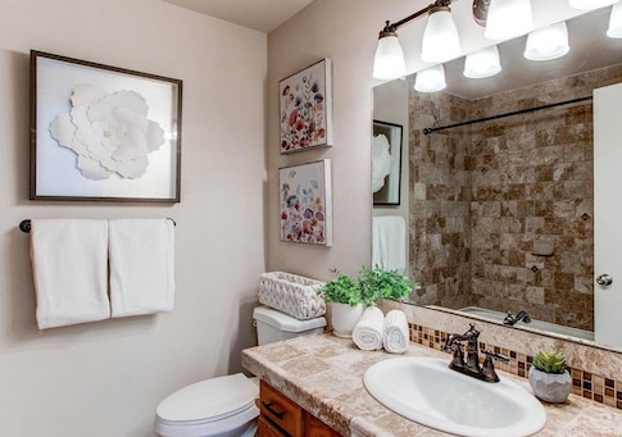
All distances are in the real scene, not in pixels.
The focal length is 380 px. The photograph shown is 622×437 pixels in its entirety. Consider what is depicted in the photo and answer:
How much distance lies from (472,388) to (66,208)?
5.75ft

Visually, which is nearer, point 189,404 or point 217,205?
point 189,404

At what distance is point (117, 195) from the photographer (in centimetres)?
181

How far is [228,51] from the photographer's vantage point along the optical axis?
220cm

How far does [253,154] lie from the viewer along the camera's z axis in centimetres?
226

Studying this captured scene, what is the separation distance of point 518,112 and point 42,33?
1.90 metres

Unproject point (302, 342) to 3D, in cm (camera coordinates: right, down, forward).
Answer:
(-3, 48, 144)

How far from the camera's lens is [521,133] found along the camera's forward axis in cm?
117

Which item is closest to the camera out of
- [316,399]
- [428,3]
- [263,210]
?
[316,399]

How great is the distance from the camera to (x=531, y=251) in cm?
114

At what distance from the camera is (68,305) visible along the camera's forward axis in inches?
63.4

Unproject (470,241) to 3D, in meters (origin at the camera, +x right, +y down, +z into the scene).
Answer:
(0.54, 0.08, 1.30)

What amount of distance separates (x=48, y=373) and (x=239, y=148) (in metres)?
1.41

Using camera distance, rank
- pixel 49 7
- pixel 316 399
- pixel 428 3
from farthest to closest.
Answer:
pixel 49 7
pixel 428 3
pixel 316 399

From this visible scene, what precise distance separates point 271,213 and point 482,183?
130 centimetres

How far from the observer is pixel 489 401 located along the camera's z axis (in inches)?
39.4

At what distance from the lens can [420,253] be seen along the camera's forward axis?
1.45 metres

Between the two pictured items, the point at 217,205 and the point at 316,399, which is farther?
the point at 217,205

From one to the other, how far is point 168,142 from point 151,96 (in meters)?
0.22

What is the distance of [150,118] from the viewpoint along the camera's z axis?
1.90 m

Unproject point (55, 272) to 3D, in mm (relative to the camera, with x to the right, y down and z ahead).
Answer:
(-1047, 225, 1593)

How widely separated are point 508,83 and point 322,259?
1081 millimetres
